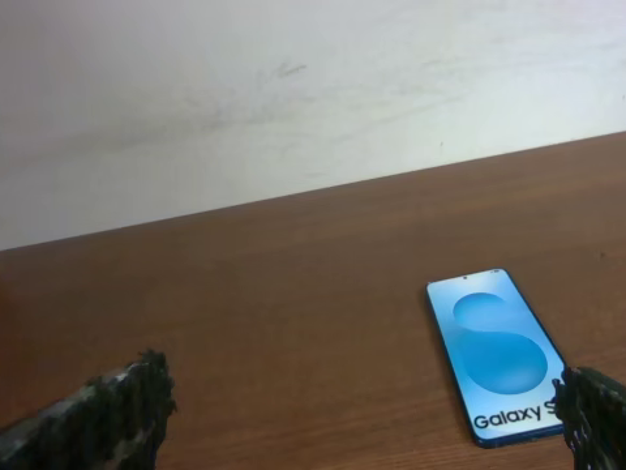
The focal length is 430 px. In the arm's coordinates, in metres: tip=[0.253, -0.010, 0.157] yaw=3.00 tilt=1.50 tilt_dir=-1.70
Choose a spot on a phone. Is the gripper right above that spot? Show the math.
Phone: pixel (506, 360)
Spot straight below the gripper: below the image
Error right in the image ≈ 0.066 m
Error up in the image ≈ 0.146 m
Image right, in the arm's axes = (cos(yaw), sin(yaw)) = (cos(3.00), sin(3.00)) = (-0.990, 0.141)
Image up, in the arm's axes = (-sin(yaw), cos(yaw)) = (-0.141, -0.990)
Move = error right × image right + error up × image up = 0.066 × (-0.990, 0.141) + 0.146 × (-0.141, -0.990) = (-0.086, -0.135) m
Goal = tip + move = (0.253, -0.010) + (-0.086, -0.135) = (0.167, -0.145) m
Distance to move = √((-0.086)² + (-0.135)²) = 0.160 m
Lined up (within 0.02 m)? 0.160 ≥ 0.02, so no
